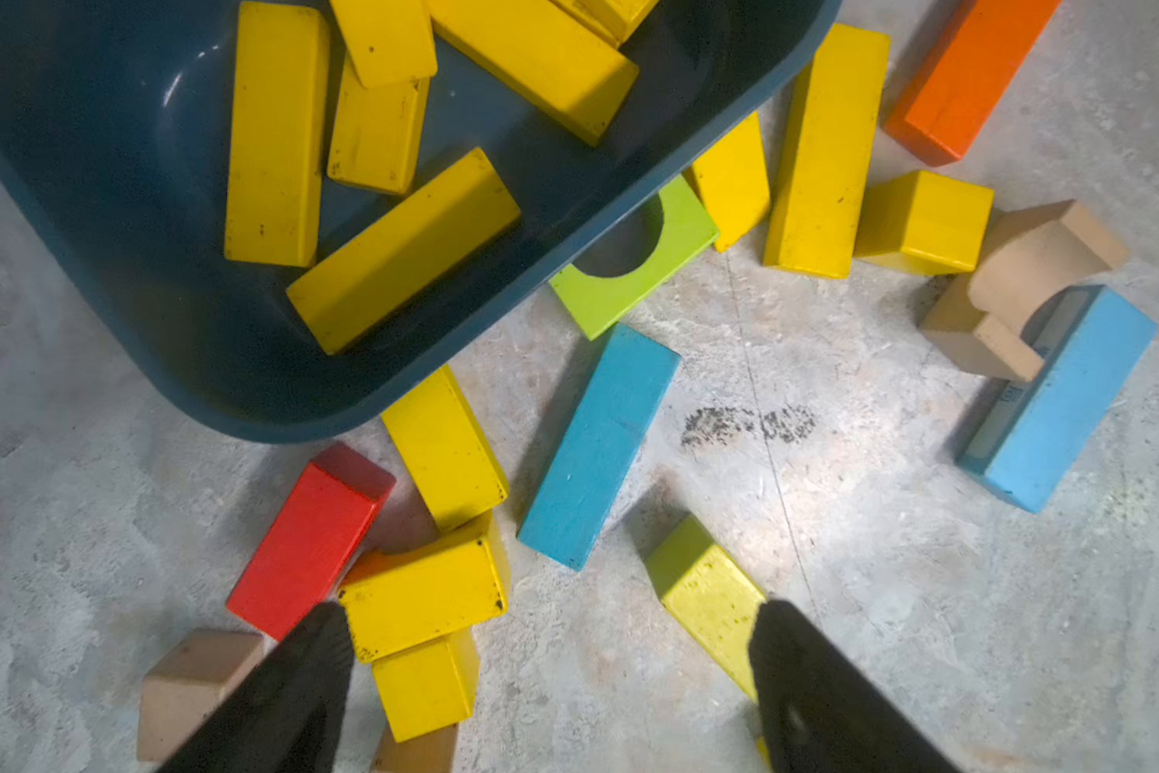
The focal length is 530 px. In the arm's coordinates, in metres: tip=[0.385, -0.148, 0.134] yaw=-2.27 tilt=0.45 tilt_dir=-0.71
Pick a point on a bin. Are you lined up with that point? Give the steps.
Bin: at (77, 112)
Going straight down, the gripper lands at: (550, 453)
Error right in the image ≈ -0.155 m
Error up in the image ≈ 0.114 m
Image right, in the arm's axes = (cos(yaw), sin(yaw)) = (cos(-2.27), sin(-2.27)) = (-0.644, -0.765)
Image up, in the arm's axes = (-sin(yaw), cos(yaw)) = (0.765, -0.644)
Move = error right × image right + error up × image up = -0.155 × (-0.644, -0.765) + 0.114 × (0.765, -0.644) = (0.187, 0.045) m
New position = tip + move = (0.385, -0.148) + (0.187, 0.045) = (0.572, -0.103) m
Distance to move = √(0.187² + 0.045²) = 0.192 m
Lined up (within 0.02 m)? 0.192 ≥ 0.02, so no
